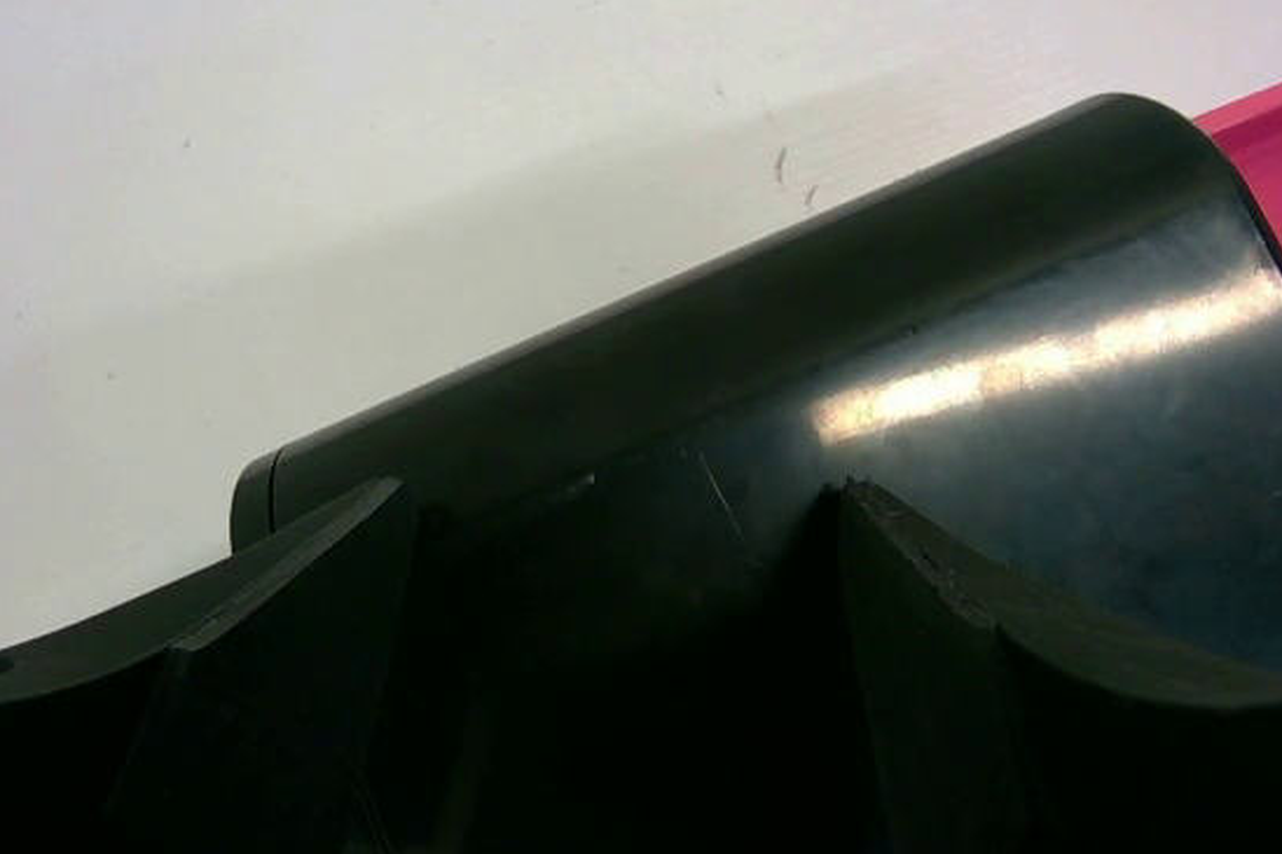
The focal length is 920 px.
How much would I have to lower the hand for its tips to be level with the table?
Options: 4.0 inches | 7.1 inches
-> 7.1 inches
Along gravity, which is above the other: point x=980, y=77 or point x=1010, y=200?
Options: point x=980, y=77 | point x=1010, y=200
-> point x=1010, y=200
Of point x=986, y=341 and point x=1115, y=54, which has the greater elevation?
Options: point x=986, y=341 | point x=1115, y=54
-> point x=986, y=341
